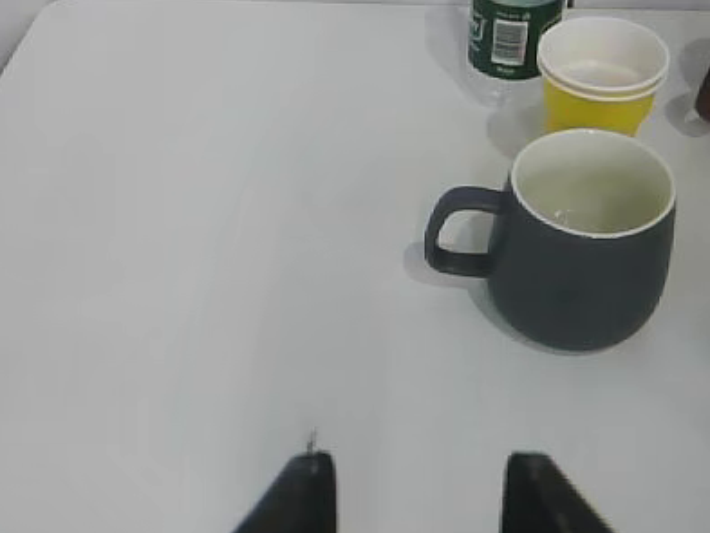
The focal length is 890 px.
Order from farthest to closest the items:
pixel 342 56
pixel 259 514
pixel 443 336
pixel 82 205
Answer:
pixel 342 56 > pixel 82 205 > pixel 443 336 > pixel 259 514

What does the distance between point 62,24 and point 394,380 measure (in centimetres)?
40.5

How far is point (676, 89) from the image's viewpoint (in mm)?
602

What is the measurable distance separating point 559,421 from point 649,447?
1.64 inches

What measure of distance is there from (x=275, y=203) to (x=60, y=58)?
220mm

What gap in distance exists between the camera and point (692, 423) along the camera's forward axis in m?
0.410

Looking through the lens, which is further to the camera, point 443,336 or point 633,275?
point 443,336

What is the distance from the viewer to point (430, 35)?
25.72 inches

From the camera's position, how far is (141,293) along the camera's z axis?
1.560 feet

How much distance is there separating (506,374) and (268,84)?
0.286m

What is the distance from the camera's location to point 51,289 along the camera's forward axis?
0.479 metres

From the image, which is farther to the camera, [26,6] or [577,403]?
[26,6]

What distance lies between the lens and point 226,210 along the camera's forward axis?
20.54 inches

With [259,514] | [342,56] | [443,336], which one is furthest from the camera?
[342,56]

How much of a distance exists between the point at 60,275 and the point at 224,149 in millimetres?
133

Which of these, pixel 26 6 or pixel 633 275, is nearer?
pixel 633 275

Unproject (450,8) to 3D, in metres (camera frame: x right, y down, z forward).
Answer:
(0.073, -0.197, 0.679)

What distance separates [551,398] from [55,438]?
0.232 meters

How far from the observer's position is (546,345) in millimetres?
444

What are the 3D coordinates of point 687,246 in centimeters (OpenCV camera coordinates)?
(18.7, -1.1, 49.4)

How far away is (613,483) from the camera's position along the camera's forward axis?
388mm

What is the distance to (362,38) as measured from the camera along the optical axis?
0.652 metres

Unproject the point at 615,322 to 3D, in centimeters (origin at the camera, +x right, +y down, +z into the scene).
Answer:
(12.2, 2.6, 41.1)
